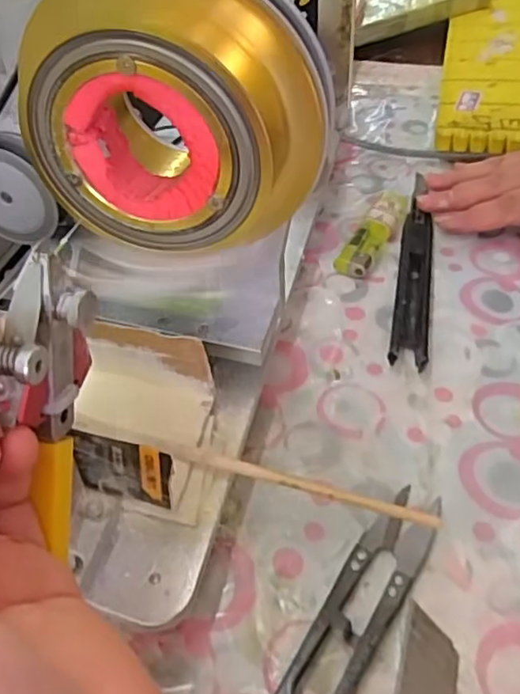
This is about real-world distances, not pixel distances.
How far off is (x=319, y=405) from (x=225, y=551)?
0.081 m

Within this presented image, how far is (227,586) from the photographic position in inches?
10.55

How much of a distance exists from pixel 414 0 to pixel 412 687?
578 mm

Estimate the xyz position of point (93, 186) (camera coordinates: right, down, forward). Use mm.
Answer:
(-64, -63, 230)

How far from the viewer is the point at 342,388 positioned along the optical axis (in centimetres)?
32.7

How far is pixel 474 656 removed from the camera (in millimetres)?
255

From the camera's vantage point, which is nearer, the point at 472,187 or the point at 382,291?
the point at 382,291

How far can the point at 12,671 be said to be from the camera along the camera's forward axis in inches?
4.93

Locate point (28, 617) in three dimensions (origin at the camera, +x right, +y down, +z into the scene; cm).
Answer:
(-5.6, 6.1, 16.3)

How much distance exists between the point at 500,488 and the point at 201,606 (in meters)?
0.130

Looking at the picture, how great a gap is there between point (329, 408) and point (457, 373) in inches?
2.61

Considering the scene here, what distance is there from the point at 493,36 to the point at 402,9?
0.091 meters

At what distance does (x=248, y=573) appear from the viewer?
0.272 metres

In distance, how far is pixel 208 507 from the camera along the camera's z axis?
264 mm

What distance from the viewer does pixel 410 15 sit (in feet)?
1.922

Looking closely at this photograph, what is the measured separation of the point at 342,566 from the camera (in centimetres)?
27.4

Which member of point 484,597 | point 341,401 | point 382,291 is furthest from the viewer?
point 382,291

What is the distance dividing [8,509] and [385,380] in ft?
0.654

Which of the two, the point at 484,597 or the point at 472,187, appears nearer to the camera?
the point at 484,597

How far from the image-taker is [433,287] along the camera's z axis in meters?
0.373

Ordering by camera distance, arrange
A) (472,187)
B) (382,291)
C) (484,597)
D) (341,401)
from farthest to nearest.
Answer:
(472,187)
(382,291)
(341,401)
(484,597)

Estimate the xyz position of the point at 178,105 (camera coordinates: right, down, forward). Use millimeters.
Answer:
(-27, -80, 194)
